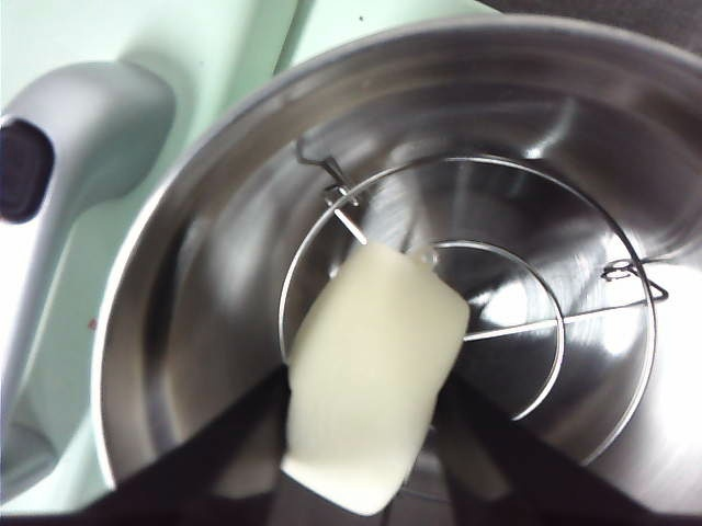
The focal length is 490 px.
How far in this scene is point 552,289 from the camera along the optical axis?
0.148 meters

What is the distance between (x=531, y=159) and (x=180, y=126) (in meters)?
0.096

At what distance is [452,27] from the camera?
0.263 feet

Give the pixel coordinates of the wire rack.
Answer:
(516, 329)

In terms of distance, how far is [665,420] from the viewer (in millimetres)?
147

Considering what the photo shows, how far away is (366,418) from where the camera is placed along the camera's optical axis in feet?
0.339

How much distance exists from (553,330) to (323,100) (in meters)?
0.101

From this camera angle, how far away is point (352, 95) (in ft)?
0.331

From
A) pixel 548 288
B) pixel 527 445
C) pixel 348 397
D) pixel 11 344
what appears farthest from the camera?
pixel 548 288

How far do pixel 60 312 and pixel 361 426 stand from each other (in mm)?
99

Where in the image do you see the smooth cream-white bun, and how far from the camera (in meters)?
[373, 373], 0.103 meters

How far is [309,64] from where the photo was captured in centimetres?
8.4

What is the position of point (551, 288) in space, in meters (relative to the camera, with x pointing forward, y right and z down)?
(0.148, 0.057, 0.008)

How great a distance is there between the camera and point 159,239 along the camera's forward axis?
0.098 meters

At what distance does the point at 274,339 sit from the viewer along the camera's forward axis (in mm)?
146

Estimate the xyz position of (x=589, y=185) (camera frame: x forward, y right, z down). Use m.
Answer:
(0.131, 0.061, -0.020)

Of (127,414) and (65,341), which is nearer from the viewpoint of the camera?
(127,414)

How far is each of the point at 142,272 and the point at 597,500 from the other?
3.39 inches
